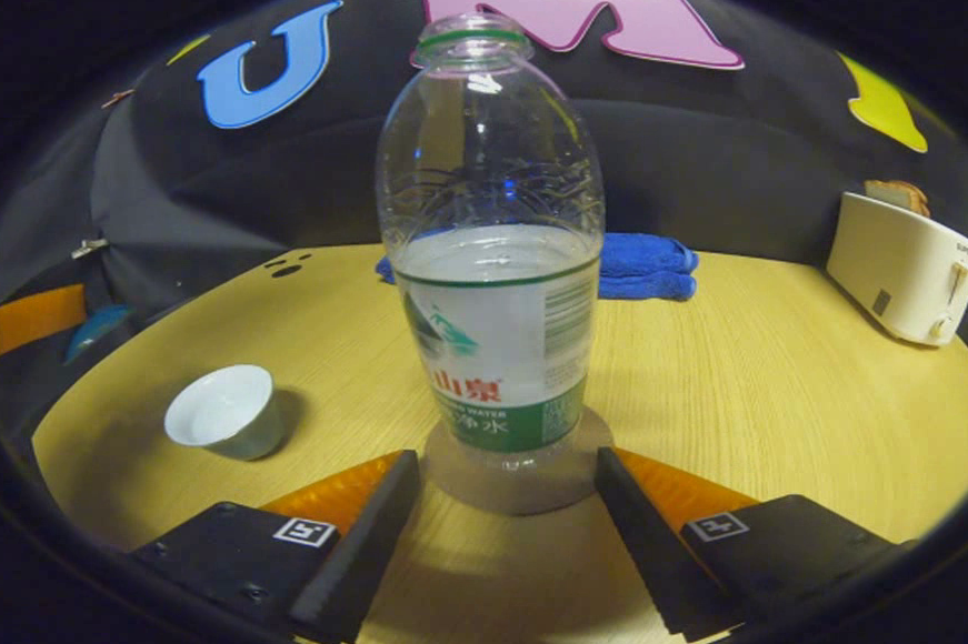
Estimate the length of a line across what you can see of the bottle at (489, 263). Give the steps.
Physical span ≈ 5.7 cm
Opposite edges: (394, 275), (599, 251)
Apparent span = √((599 - 394)² + (275 - 251)²) = 206 px
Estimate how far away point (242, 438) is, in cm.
14.3
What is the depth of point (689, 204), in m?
0.385
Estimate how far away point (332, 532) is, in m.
0.074
